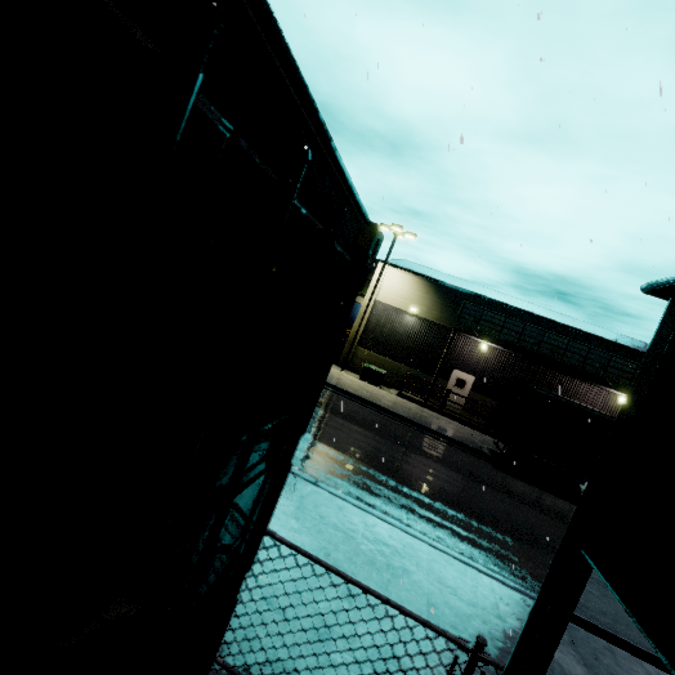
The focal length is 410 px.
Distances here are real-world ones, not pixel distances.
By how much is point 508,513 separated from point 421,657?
8.96 m

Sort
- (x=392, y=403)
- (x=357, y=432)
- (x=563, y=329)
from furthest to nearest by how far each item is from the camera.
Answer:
(x=563, y=329) → (x=392, y=403) → (x=357, y=432)

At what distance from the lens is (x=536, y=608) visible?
181 cm

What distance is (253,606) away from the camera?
5023 millimetres

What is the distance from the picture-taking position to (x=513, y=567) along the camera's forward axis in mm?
8947

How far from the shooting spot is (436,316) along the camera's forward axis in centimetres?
2813

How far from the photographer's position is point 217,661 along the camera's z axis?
9.89 ft

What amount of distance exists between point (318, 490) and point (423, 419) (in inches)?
533

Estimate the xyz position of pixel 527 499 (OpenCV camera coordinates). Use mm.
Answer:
(6906, 5921, 15687)

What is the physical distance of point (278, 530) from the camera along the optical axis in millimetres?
6765

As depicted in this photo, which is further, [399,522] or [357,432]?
[357,432]

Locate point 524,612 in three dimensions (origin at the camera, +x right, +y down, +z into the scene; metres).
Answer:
(3.22, 4.75, 7.47)

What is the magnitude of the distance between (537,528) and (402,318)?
17.2 m

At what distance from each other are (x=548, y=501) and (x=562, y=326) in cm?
1356

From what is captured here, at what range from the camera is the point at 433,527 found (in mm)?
9968

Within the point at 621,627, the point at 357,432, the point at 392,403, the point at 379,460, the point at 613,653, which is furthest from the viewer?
the point at 392,403

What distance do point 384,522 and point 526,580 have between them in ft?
11.5

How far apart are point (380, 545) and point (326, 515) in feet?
3.57

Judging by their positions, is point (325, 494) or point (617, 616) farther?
point (617, 616)

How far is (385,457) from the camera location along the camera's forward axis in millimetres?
13646

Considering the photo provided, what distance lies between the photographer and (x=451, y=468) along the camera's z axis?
1562 centimetres

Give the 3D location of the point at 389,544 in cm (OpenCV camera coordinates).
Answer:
(95, 383, 781)

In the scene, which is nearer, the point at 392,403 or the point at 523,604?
the point at 523,604
